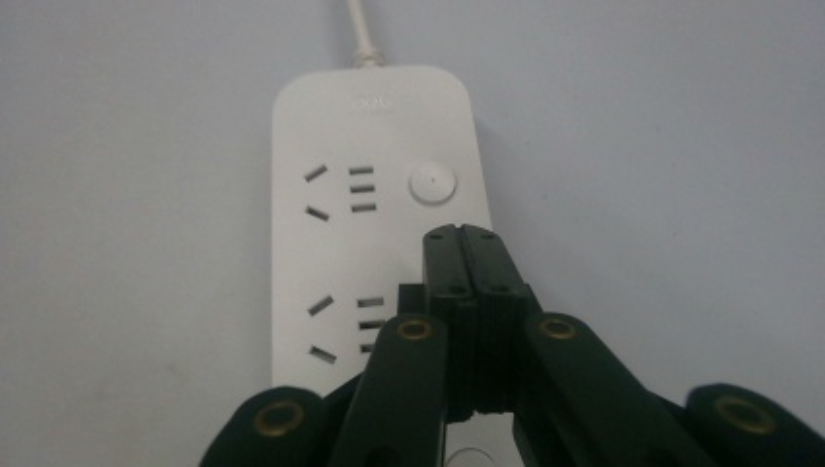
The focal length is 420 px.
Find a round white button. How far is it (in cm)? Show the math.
Pixel: (434, 178)
Endpoints: (409, 182), (456, 182)
Span in the image = 456 - 409 = 47 px
Real span: about 1.5 cm
Distance from the camera = focal length * real span / span in the image = 420 * 1.5 / 47 = 13.4 cm
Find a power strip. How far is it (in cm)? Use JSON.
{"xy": [380, 179], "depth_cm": 13.4}
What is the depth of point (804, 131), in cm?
18.4
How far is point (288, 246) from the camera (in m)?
0.127
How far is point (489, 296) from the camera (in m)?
0.072
